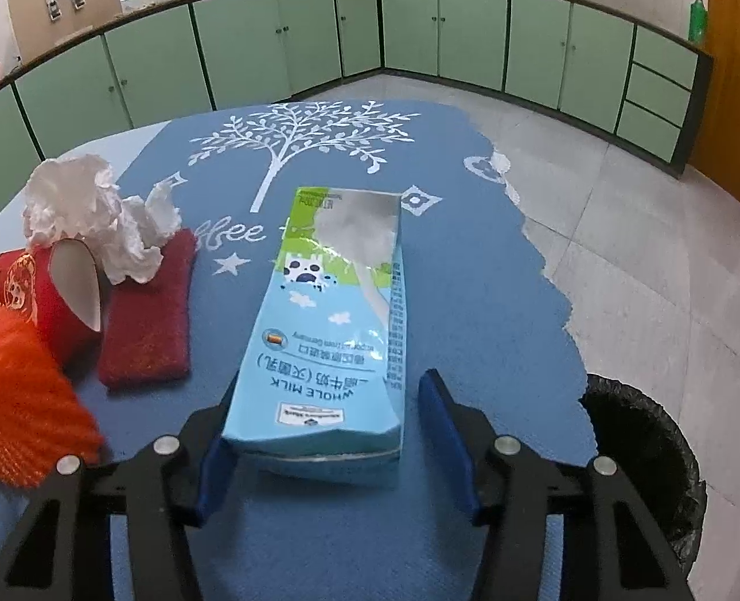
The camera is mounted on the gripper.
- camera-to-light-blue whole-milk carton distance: 0.4 feet
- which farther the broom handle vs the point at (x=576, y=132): Not in frame
